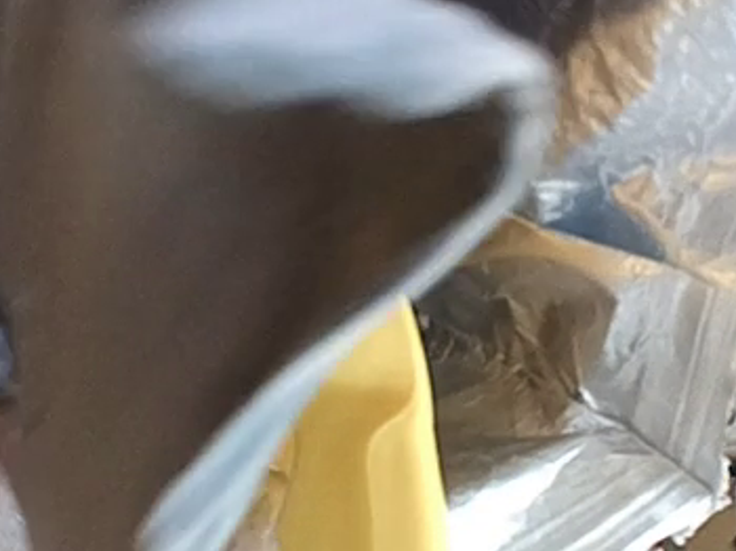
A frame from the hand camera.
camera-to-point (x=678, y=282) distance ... 5.1 in
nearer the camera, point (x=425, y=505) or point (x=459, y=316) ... Point (x=425, y=505)
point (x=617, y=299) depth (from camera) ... 5.6 in
